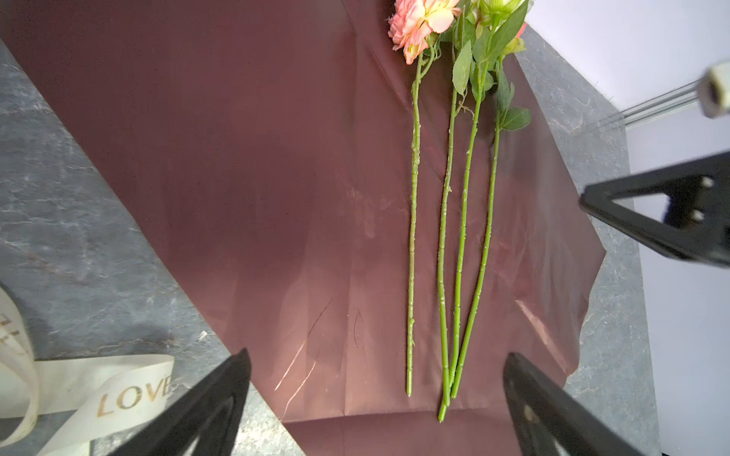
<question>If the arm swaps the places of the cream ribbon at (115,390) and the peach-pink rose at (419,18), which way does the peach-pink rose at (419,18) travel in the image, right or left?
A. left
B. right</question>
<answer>A</answer>
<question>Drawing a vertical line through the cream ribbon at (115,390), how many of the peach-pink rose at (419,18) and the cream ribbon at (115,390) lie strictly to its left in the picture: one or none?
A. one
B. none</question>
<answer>B</answer>
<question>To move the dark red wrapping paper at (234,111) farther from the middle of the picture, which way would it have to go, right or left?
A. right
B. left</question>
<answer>B</answer>
